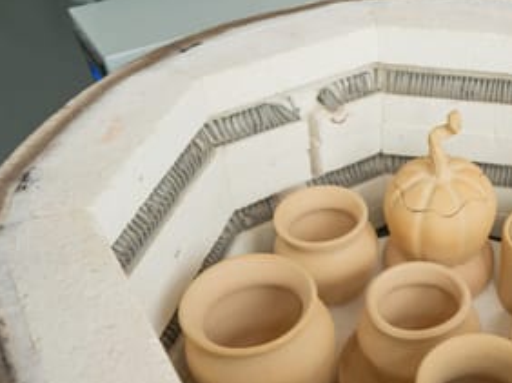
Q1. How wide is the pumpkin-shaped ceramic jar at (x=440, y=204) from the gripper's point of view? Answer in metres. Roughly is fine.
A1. Looks like 0.11 metres.

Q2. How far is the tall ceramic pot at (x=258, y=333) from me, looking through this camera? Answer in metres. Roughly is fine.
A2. The tall ceramic pot at (x=258, y=333) sits about 0.82 metres away.

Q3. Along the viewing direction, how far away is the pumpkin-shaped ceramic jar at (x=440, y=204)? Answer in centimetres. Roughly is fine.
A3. Approximately 84 centimetres.

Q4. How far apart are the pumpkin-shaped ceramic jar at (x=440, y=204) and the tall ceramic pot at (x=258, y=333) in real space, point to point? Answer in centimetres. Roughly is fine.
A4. About 16 centimetres, straight-line.

